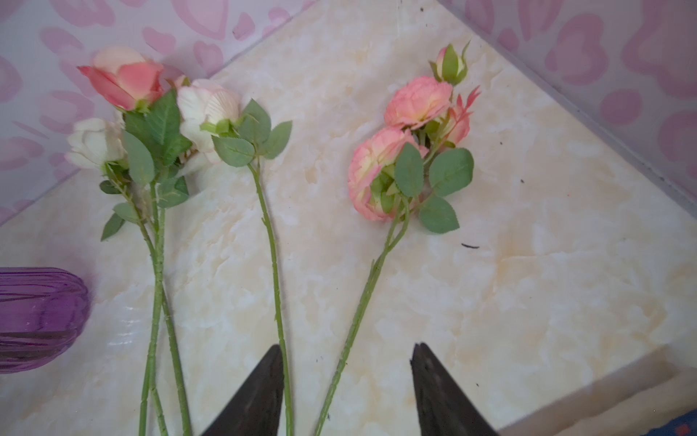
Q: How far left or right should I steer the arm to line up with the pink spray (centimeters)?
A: 5.1 cm right
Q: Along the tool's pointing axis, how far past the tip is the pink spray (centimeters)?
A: roughly 13.4 cm
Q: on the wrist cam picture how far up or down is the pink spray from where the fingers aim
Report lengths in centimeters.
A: 4.5 cm up
